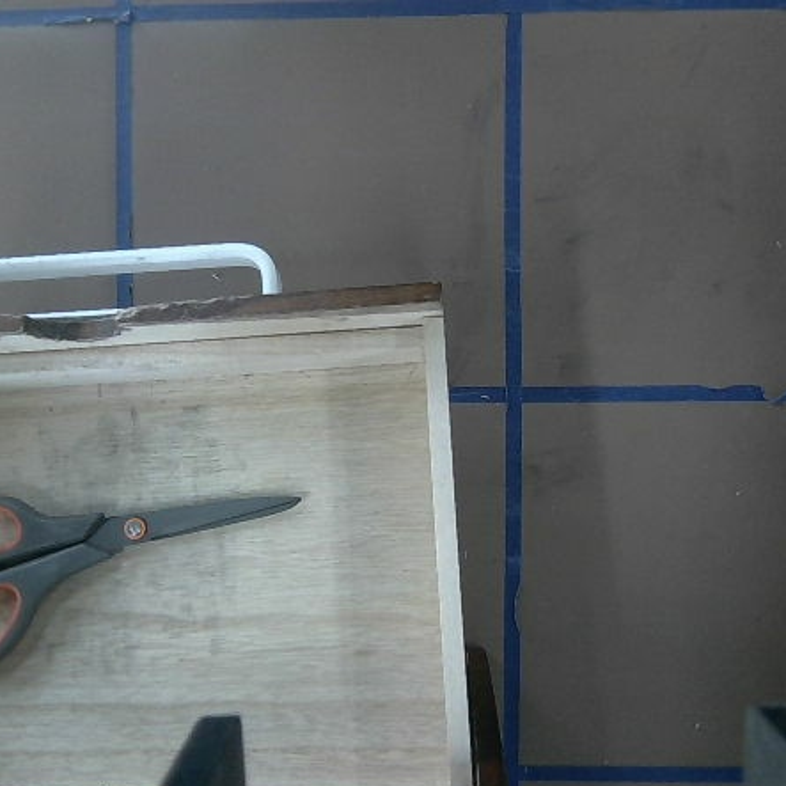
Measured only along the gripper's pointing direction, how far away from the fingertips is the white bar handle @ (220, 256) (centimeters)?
about 23.1 cm
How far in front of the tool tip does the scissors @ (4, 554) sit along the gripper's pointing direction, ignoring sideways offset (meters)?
about 0.227 m
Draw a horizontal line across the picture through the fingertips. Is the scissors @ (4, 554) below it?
no
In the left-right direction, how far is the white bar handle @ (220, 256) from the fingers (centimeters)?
left by 10.9 cm
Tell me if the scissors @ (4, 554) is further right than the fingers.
no
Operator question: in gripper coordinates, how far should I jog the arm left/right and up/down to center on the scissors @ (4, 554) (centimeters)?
left by 21.5 cm; down by 2.6 cm
